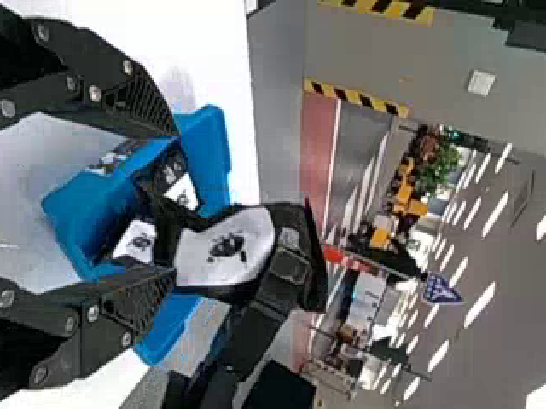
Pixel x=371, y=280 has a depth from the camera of 29.2 feet.
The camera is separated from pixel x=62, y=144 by 1.2 feet.
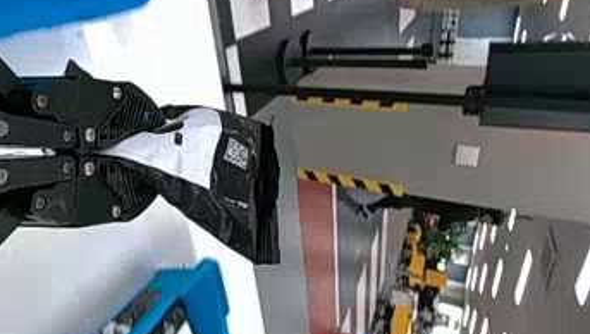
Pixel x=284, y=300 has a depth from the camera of 10.1 feet.
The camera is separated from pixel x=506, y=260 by 25.7 feet.
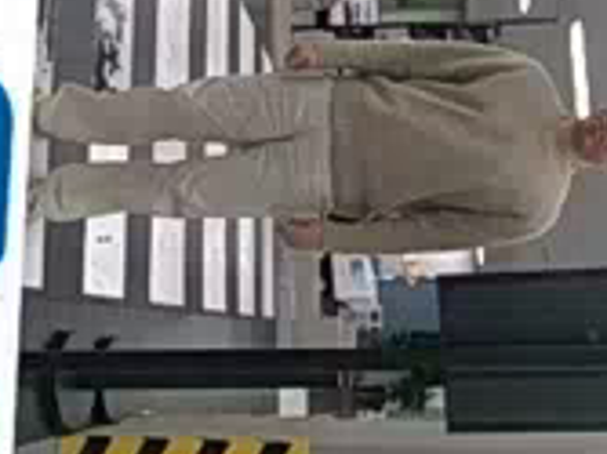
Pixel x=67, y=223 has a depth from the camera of 8.5 feet.
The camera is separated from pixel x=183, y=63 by 13.2 feet.
